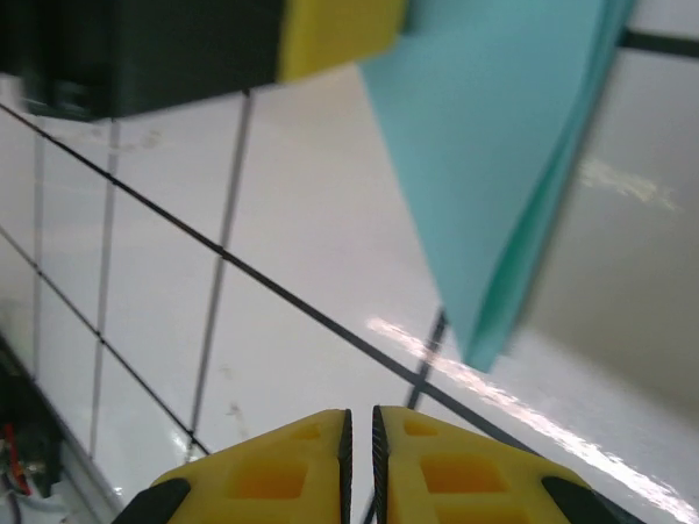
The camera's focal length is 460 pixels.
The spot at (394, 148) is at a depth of 134 millimeters.
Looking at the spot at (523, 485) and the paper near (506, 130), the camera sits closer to the spot at (523, 485).
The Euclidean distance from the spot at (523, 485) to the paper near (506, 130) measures 83 millimeters.
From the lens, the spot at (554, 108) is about 106 millimeters away.
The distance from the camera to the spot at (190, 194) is 201 millimeters.
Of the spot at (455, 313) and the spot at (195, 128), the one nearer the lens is the spot at (455, 313).
